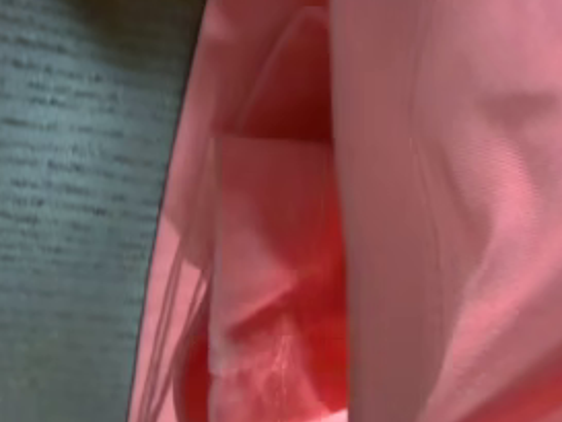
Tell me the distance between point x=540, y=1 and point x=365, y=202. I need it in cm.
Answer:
roughly 4.7 cm
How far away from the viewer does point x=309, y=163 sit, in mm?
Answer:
It's 125 mm away.
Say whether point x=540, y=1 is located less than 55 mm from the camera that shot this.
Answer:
no
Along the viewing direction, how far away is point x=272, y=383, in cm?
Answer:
About 14.6 cm from the camera.
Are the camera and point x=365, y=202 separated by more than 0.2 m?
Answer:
no
